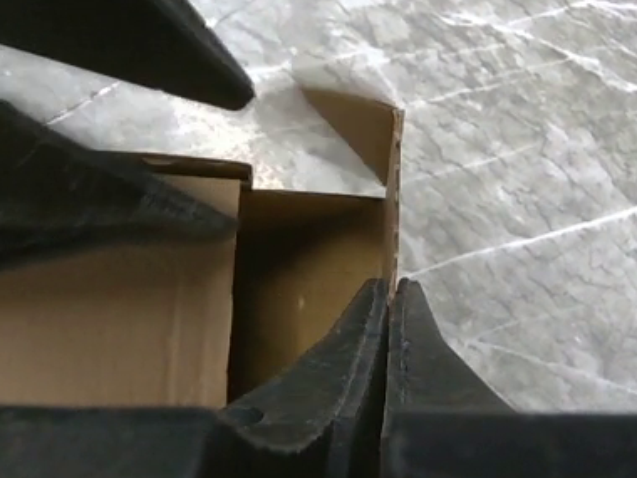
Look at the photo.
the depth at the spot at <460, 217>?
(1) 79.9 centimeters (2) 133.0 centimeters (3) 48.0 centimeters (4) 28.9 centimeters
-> 4
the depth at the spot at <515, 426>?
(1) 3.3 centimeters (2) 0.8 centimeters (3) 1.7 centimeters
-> 1
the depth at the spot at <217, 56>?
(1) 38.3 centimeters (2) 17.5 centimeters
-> 2
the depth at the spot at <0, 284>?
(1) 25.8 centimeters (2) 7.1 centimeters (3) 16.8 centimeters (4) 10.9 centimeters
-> 3
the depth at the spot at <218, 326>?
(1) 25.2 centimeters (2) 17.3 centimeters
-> 2
